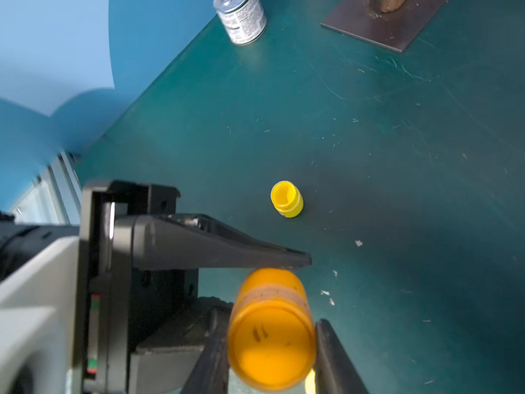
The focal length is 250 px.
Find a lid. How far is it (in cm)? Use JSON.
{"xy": [272, 340], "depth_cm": 8.4}
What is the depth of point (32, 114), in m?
0.45
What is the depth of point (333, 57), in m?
0.37
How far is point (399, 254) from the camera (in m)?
0.25
